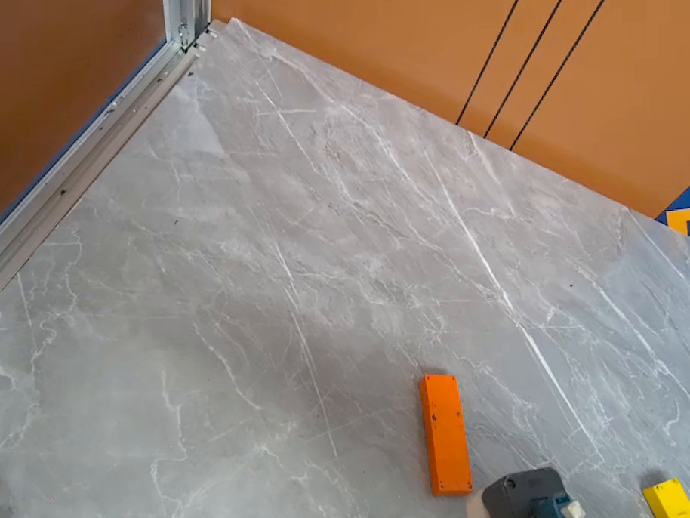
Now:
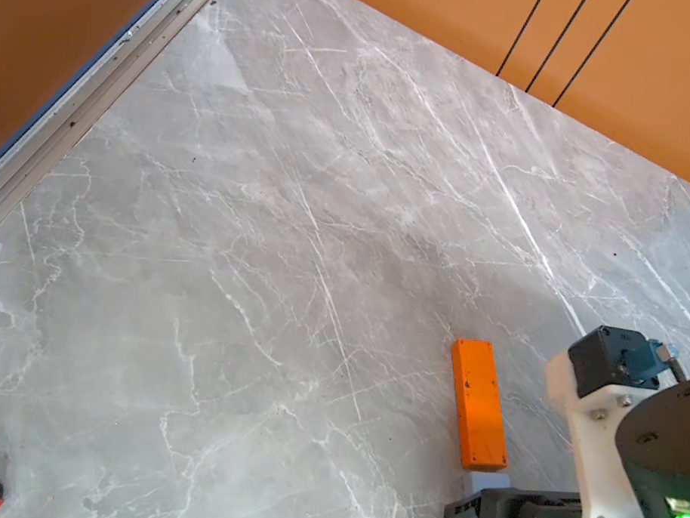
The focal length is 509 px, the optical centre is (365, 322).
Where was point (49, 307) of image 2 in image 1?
[46, 368]
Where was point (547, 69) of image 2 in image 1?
[502, 115]
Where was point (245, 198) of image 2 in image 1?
[224, 255]
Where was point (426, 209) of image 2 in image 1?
[392, 254]
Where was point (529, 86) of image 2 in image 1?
[487, 132]
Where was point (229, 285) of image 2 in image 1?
[211, 337]
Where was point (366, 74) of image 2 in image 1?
[334, 131]
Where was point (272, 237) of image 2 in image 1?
[250, 290]
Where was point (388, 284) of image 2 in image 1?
[359, 327]
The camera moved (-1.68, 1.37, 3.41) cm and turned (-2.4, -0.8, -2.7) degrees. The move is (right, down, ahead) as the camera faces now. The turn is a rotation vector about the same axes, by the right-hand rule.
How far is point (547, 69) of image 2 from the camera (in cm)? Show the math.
Match in image 1: (502, 115)
Lens distortion: small, but non-square pixels can throw off triangulation
Depth by eye: about 55.3 cm
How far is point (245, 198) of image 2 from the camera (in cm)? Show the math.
Match in image 1: (224, 255)
Lens distortion: small, but non-square pixels can throw off triangulation
Depth by eye: about 40.0 cm
